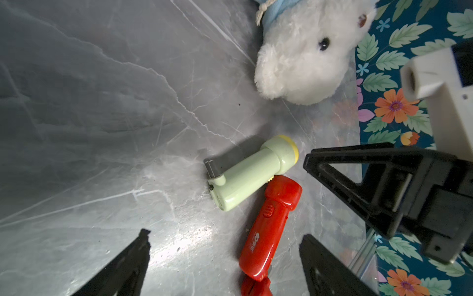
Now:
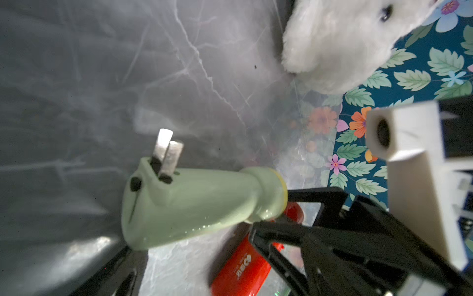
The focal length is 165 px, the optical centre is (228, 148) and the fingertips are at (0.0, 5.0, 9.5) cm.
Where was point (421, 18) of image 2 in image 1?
[356, 38]
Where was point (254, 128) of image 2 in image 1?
[248, 145]
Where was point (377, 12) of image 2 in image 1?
[316, 46]
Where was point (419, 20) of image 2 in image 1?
[353, 40]
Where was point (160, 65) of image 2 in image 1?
[173, 129]
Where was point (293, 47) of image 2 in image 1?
[262, 84]
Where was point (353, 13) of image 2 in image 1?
[297, 52]
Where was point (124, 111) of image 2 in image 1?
[158, 159]
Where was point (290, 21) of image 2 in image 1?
[256, 68]
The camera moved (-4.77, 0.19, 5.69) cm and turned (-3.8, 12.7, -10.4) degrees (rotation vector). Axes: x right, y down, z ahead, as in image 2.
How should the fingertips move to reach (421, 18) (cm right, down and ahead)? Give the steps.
Same point in image 1: (356, 38)
Lens distortion: small
With the camera's turn undone = (356, 38) rotated by (3.8, -12.7, 10.4) degrees = (325, 58)
Parallax in x = 325 - 421 = -96 px
Pixels from centre = 325 - 228 = 97 px
Depth = (focal length * move right - pixels from centre * move ahead) / parallax = (165 * (-4.77) - 97 * 5.69) / (-96) = (-787.05 - 551.93) / (-96) = -1338.98 / (-96) = 13.9 cm
Right of the camera ≈ 16.3 cm
Down from the camera ≈ -10.2 cm
Offset = (right, down, depth) - fingertips = (16.3, -10.2, 13.9) - (0.0, 5.0, 9.5) = (16.3, -15.2, 4.4) cm
Between the fingers? no
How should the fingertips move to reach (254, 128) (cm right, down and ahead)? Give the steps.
Same point in image 1: (248, 145)
Lens distortion: small
With the camera's turn undone = (248, 145) rotated by (3.8, -12.7, 10.4) degrees = (213, 134)
Parallax in x = 213 - 254 = -41 px
Pixels from centre = 213 - 228 = -15 px
Depth = (focal length * move right - pixels from centre * move ahead) / parallax = (165 * (-4.77) - (-15) * 5.69) / (-41) = (-787.05 - (-85.35)) / (-41) = -701.7 / (-41) = 17.1 cm
Right of the camera = (x - centre x) * depth / focal length = (254 - 228) * 17.1 / 165 = 2.7 cm
Down from the camera = (y - centre y) * depth / focal length = (128 - 148) * 17.1 / 165 = -2.1 cm
Offset = (right, down, depth) - fingertips = (2.7, -2.1, 17.1) - (0.0, 5.0, 9.5) = (2.7, -7.1, 7.6) cm
Between the fingers? no
